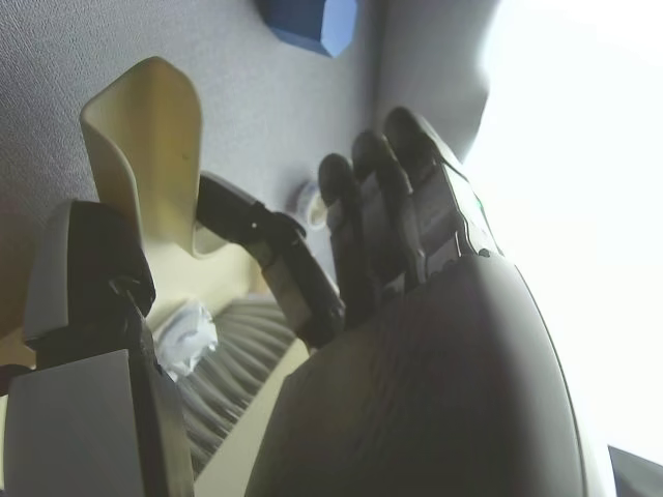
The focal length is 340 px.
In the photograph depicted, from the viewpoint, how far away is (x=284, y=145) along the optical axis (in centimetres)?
24.1

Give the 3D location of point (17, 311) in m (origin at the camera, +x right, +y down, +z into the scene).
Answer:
(-0.136, 0.019, 0.134)

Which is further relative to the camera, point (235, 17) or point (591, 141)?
point (591, 141)

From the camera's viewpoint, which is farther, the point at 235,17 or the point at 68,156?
the point at 235,17

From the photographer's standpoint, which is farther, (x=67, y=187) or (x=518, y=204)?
(x=518, y=204)

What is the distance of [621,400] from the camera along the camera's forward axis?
48.0 cm

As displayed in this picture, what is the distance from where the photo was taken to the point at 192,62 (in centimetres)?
15.4

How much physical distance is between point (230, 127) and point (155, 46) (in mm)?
57

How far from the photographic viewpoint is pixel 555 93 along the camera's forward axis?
269 millimetres

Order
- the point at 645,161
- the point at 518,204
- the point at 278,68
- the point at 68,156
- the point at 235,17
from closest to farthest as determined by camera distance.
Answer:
1. the point at 68,156
2. the point at 235,17
3. the point at 278,68
4. the point at 645,161
5. the point at 518,204

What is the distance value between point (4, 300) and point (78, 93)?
0.085 meters

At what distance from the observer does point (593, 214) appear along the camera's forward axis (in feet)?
1.096

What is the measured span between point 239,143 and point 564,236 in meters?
0.336

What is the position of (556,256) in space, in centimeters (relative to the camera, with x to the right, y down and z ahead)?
(22.8, -0.9, 38.4)

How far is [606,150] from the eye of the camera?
28.8 cm

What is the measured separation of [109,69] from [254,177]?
0.107m

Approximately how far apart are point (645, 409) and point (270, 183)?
0.579 m

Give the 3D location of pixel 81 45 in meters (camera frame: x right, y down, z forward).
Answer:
(-0.095, -0.076, 0.115)

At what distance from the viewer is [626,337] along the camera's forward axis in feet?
1.358

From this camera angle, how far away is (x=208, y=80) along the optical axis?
16.6 cm

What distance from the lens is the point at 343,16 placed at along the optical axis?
0.173m

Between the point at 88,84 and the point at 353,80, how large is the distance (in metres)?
0.206

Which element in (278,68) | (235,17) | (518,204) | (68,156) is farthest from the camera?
(518,204)
